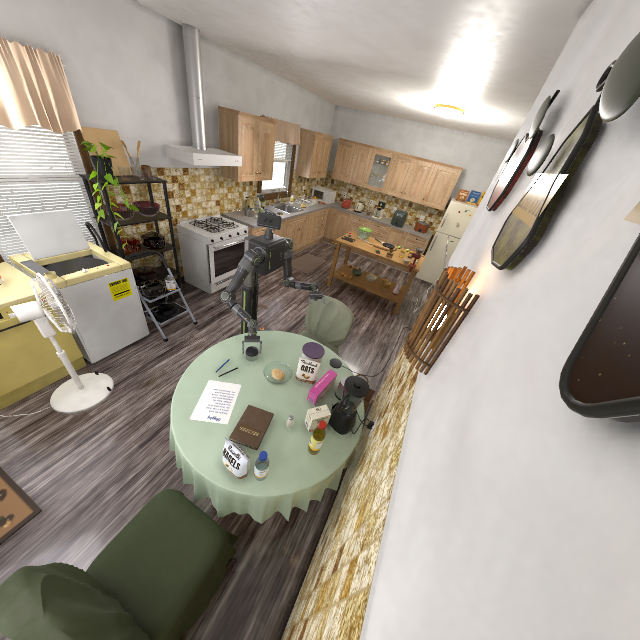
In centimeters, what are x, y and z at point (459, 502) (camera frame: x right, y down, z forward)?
(17.4, 22.7, 30.9)

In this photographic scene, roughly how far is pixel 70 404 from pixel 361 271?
162.68 inches

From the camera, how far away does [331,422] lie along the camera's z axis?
1510mm

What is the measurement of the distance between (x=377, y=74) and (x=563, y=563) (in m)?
3.477

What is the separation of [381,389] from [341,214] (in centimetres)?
476.7

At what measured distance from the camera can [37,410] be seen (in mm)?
1958

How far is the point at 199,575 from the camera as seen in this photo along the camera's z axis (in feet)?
3.588

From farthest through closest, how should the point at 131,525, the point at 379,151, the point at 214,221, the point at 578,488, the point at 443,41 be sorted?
the point at 379,151, the point at 214,221, the point at 443,41, the point at 131,525, the point at 578,488

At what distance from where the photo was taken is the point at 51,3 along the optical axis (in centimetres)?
172.7

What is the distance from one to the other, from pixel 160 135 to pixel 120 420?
2.866 m

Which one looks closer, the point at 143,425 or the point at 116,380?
the point at 143,425

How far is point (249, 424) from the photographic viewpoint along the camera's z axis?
4.612 ft

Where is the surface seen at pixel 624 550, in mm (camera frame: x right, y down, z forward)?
(170, 128, 138)

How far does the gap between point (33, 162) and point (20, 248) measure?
705 millimetres

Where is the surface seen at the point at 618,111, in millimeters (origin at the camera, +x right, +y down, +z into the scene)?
(337, -236, 280)

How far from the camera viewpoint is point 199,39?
2450 mm

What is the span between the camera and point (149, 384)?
231.9 cm

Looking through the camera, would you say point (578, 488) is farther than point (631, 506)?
Yes

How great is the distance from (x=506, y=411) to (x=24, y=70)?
3.200 meters

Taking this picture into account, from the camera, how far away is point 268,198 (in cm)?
463.7

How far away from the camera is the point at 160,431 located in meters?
2.013

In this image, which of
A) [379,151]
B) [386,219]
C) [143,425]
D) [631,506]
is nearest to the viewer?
[631,506]

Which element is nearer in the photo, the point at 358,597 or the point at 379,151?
the point at 358,597
